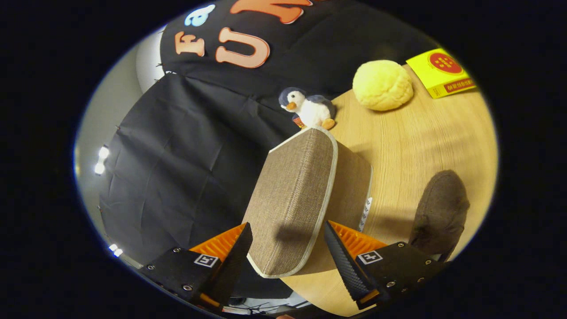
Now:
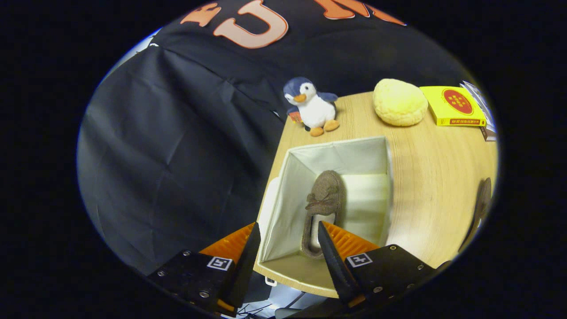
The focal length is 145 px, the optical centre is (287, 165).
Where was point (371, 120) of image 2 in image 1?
[363, 111]
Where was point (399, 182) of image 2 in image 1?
[383, 173]
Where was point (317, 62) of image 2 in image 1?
[311, 67]
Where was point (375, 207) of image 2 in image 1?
hidden
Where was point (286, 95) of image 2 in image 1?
[281, 105]
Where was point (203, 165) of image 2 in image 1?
[240, 170]
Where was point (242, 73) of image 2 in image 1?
[261, 90]
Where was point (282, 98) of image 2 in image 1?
hidden
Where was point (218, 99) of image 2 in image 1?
[247, 115]
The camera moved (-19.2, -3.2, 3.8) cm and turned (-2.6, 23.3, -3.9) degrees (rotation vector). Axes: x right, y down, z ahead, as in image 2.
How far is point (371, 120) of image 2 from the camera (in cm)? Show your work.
Same point in image 1: (363, 111)
Lens distortion: too large to triangulate
Depth by eye ≈ 39.6 cm
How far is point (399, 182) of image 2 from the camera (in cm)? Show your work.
Same point in image 1: (383, 173)
Lens distortion: too large to triangulate
Depth by eye ≈ 27.7 cm
